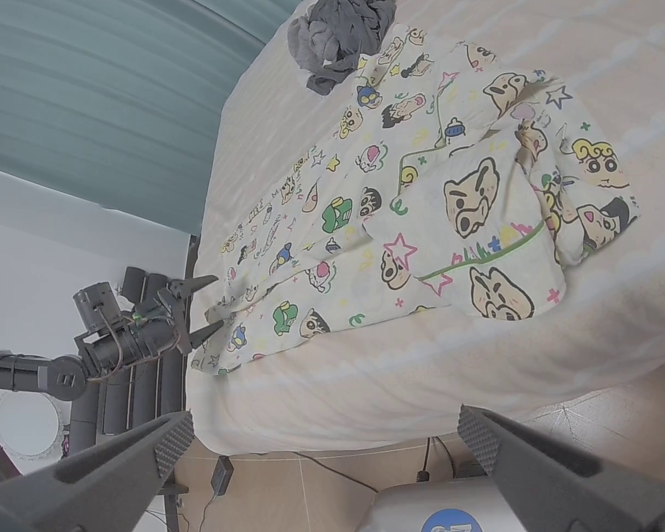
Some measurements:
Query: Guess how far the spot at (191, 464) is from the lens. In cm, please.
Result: 145.1 cm.
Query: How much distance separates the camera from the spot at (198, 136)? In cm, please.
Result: 167.8 cm.
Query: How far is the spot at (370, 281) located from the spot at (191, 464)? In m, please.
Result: 1.969 m.
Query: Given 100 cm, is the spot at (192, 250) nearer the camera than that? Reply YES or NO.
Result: NO.
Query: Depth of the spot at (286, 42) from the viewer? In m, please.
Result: 0.845 m.
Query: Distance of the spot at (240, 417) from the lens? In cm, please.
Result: 39.1 cm.
